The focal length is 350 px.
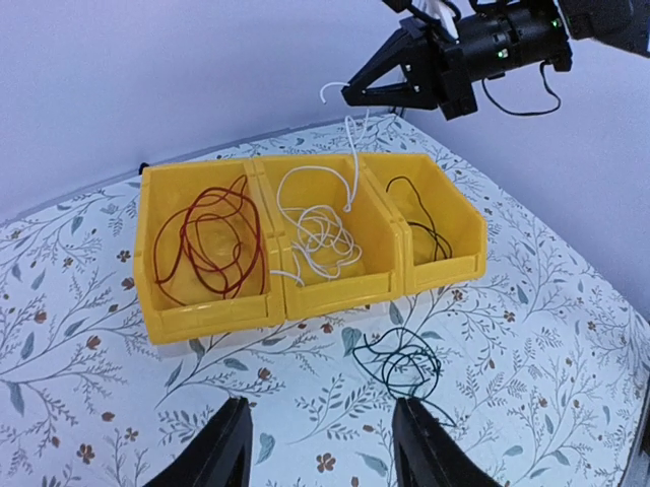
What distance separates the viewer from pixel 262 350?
0.30 metres

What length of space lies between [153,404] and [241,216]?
22.4cm

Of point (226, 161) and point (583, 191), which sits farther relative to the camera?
point (583, 191)

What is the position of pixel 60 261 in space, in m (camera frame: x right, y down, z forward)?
(-0.298, 0.026, 0.317)

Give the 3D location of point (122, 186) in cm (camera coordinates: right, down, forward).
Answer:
(-27.3, -7.2, 41.7)

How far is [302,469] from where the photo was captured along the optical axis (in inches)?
9.13

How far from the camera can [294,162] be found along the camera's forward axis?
38.5cm

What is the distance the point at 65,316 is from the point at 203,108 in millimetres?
353

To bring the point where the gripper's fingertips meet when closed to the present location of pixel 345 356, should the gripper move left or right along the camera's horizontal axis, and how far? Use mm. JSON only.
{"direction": "right", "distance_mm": 22}

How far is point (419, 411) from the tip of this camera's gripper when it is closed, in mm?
29

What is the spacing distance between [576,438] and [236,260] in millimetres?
432

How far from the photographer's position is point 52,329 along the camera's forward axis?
0.26 metres

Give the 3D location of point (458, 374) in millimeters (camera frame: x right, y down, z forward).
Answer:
(138, 137, 313)

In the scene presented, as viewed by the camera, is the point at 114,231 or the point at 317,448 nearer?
the point at 317,448

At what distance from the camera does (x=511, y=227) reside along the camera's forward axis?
1.660 ft

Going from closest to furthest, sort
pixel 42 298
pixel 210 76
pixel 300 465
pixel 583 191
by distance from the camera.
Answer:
pixel 300 465
pixel 42 298
pixel 210 76
pixel 583 191

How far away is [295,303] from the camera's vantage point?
0.30 m

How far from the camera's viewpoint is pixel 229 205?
1.236 ft

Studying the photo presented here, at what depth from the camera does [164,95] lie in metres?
0.43

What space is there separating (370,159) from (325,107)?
0.28 metres

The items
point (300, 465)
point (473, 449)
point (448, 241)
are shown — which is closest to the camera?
point (300, 465)

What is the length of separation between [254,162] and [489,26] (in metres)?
0.27

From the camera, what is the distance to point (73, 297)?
0.956 ft

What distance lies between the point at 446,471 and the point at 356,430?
235mm

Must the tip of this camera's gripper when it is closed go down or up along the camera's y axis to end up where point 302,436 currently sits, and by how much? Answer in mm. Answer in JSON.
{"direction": "down", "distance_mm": 110}

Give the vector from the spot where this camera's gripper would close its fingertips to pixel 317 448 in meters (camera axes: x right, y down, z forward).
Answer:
(-0.004, 0.119, 0.153)

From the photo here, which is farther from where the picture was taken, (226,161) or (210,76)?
(210,76)
